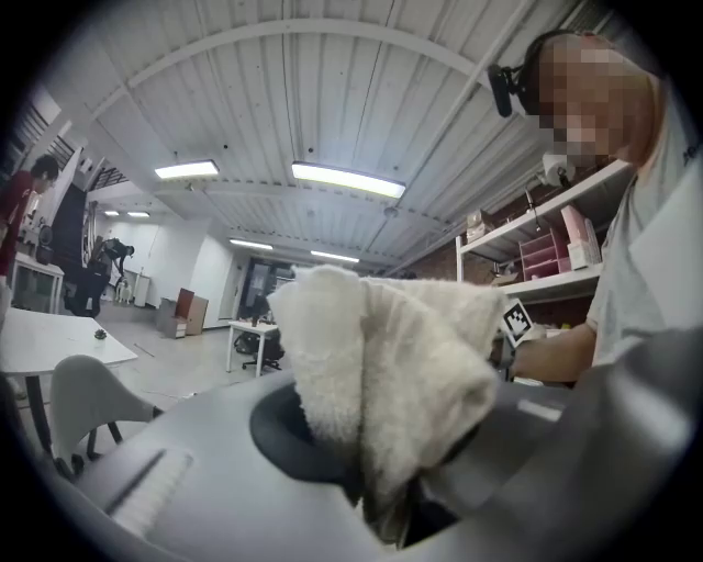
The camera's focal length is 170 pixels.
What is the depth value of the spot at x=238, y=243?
About 3.60 m.
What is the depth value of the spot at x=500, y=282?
About 1.05 m.
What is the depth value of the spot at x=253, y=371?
About 2.18 m.
